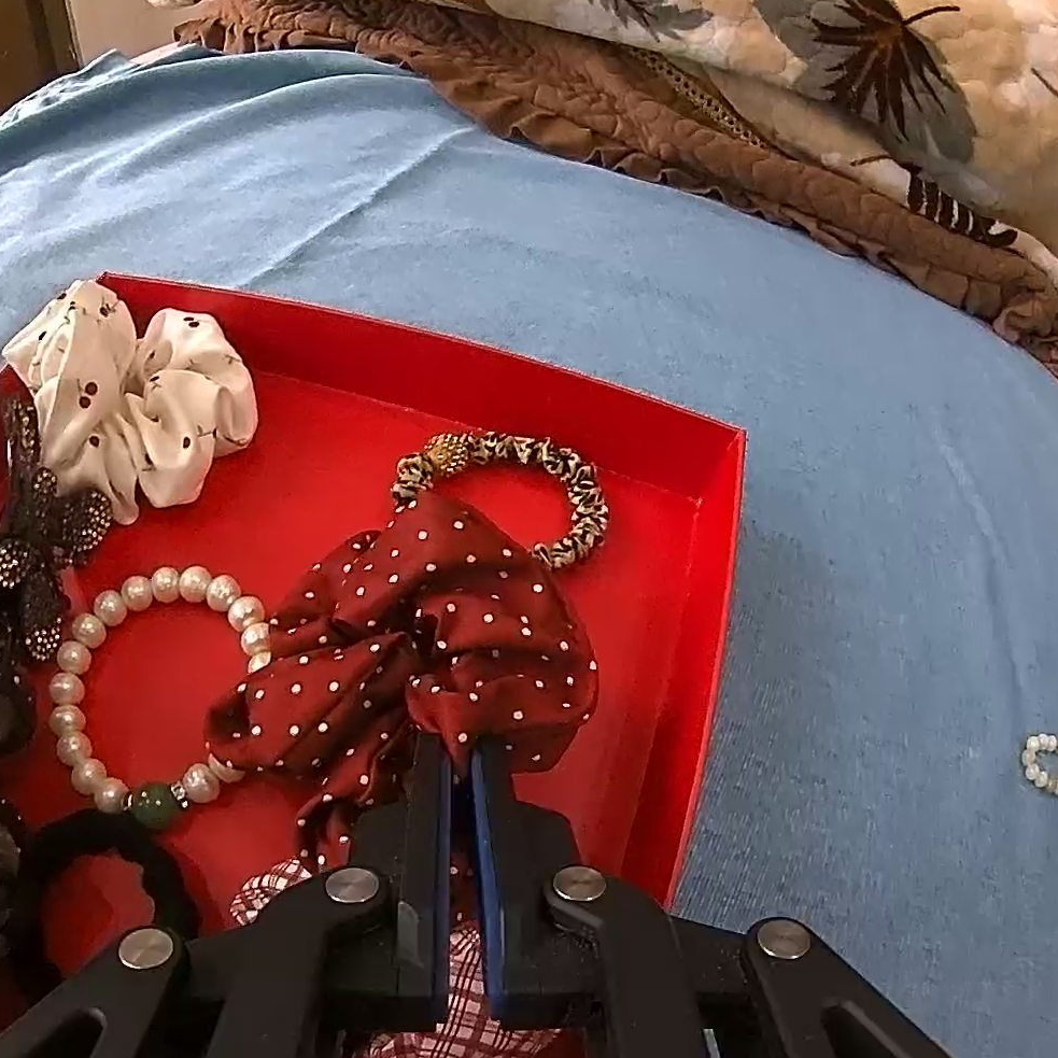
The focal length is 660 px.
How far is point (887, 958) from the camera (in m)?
0.128
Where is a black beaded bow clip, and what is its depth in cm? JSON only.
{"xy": [29, 548], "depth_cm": 14.7}
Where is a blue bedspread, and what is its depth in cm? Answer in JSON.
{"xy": [944, 536], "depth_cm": 20.4}
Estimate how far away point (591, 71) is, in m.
0.319
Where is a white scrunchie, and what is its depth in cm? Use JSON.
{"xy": [136, 396], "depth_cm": 17.4}
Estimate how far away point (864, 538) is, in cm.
20.1
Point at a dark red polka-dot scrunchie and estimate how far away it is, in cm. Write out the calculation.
Location: (414, 654)
Edge pixels: (248, 775), (559, 587)
Size in pixels = sqrt((559 - 248)^2 + (775 - 587)^2) = 363 px
True size ≈ 7.4 cm
Distance = focal length * true size / size in pixels = 660 * 7.4 / 363 = 13.5 cm
